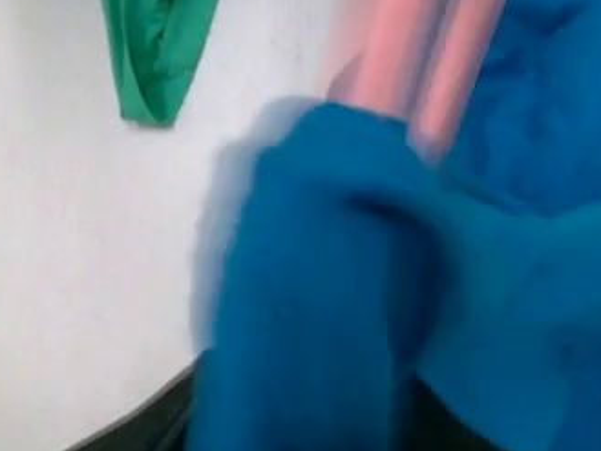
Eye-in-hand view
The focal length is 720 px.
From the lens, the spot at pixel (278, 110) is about 0.421 meters away.
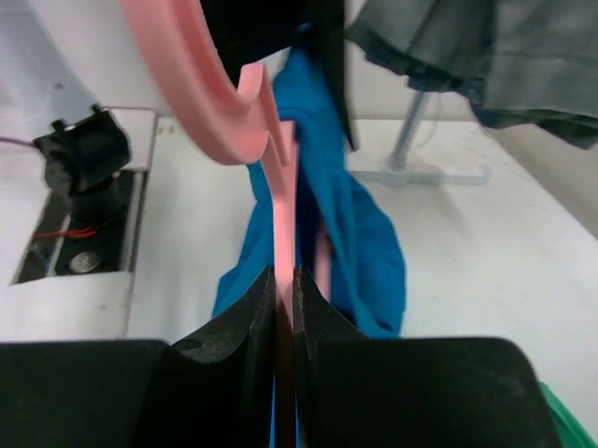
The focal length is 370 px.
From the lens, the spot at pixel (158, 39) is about 0.052 meters away.
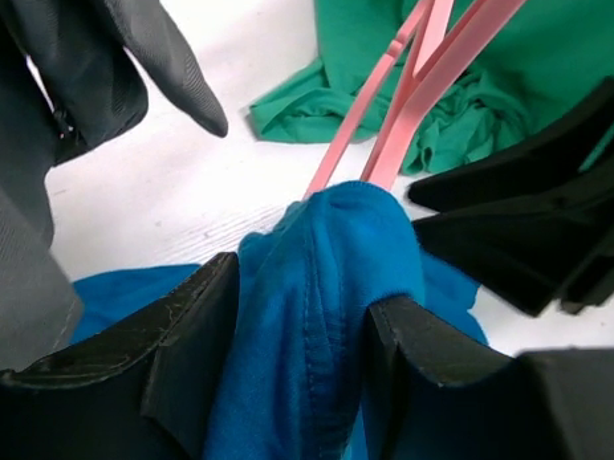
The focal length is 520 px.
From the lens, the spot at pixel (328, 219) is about 0.124 meters away.
